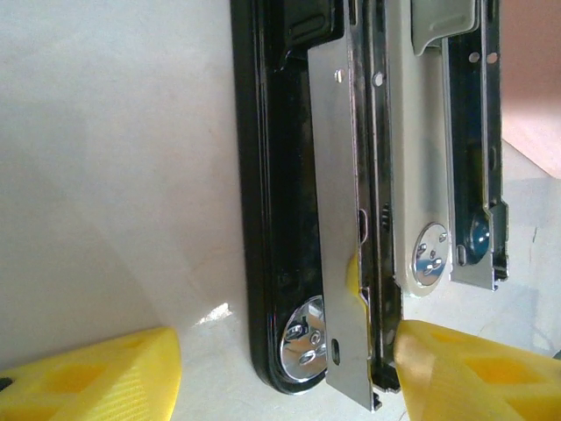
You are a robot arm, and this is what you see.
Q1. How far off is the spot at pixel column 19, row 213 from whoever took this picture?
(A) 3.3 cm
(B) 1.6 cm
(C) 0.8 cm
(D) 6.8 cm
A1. D

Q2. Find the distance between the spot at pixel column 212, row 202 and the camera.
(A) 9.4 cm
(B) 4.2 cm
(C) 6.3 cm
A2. A

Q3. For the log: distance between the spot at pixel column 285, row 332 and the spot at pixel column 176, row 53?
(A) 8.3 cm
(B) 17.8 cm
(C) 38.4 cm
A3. A

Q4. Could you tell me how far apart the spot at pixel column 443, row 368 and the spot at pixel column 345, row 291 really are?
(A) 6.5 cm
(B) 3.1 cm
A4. B

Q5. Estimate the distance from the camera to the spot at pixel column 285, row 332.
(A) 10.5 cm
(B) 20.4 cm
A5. A

